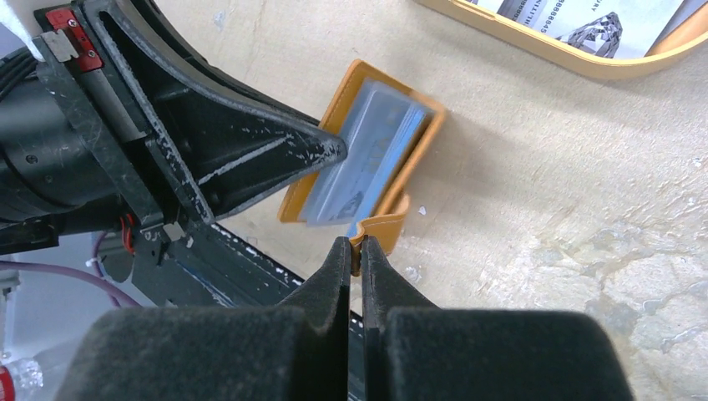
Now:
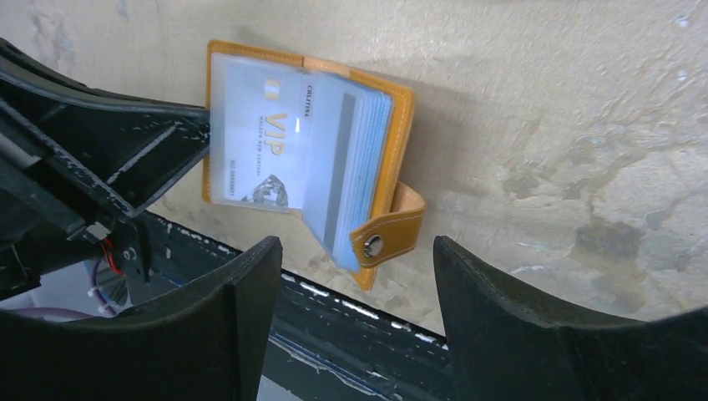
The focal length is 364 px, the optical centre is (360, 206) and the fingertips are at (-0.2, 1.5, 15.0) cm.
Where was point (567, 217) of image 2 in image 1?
[580, 290]
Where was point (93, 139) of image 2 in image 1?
[196, 132]
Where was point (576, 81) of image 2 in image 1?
[610, 185]
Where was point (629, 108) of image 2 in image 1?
[646, 215]
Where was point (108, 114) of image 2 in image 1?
[225, 110]
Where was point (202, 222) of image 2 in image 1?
[236, 222]
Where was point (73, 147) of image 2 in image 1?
[176, 135]
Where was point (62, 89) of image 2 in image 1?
[193, 73]
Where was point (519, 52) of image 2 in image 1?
[569, 151]
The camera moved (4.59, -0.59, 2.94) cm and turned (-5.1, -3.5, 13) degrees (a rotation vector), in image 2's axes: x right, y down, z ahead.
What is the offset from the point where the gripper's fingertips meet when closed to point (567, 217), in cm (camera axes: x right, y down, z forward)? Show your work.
In image 1: (580, 290)
Lens distortion: small
Without the rotation = (580, 290) rotated by (5.1, 3.5, -13) degrees = (619, 204)
Shift in x = 619 - 567 = 52 px
Pixels from centre = 619 - 360 = 259 px
Depth = (focal length * move right - pixels from centre * move ahead) / shift = (364 * 4.59 - 259 * 2.94) / 52 = (1670.76 - 761.46) / 52 = 909.3 / 52 = 17.5 cm
Right of the camera = (x - centre x) * depth / focal length = (567 - 360) * 17.5 / 364 = 10.0 cm
Down from the camera = (y - centre y) * depth / focal length = (217 - 206) * 17.5 / 364 = 0.5 cm
Offset = (right, down, depth) - fingertips = (10.0, 0.5, 17.5) - (-0.2, 1.5, 15.0) = (10.2, -1.0, 2.5) cm
Would closing now pinch that exact spot? no
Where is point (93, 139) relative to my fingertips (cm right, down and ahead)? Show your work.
In image 1: (196, 132)
Lens distortion: small
Without the rotation = (196, 132) rotated by (5.1, 3.5, -13) degrees = (204, 137)
Shift in x = 204 - 93 = 111 px
Pixels from centre = 204 - 360 = -156 px
Depth = (focal length * move right - pixels from centre * move ahead) / shift = (364 * 4.59 - (-156) * 2.94) / 111 = (1670.76 - (-458.64)) / 111 = 2129.4 / 111 = 19.2 cm
Right of the camera ~ -14.3 cm
Down from the camera ~ -3.6 cm
Offset = (right, down, depth) - fingertips = (-14.3, -3.6, 19.2) - (-0.2, 1.5, 15.0) = (-14.1, -5.1, 4.2) cm
Would closing now pinch that exact spot? no
